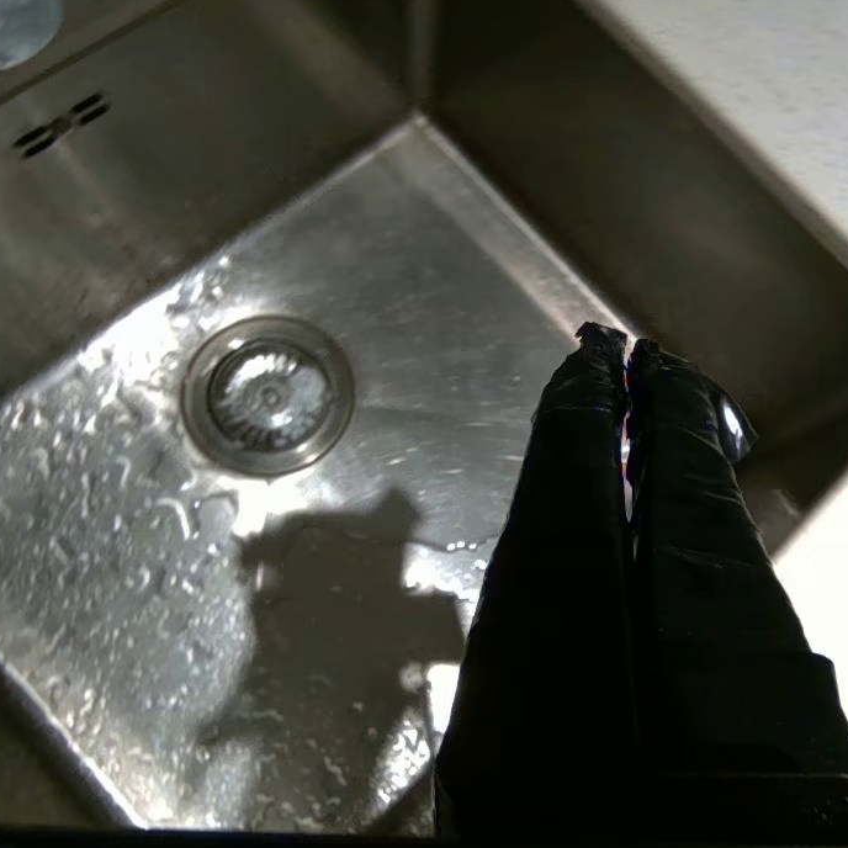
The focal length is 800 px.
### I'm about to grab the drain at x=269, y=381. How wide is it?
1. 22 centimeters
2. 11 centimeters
2

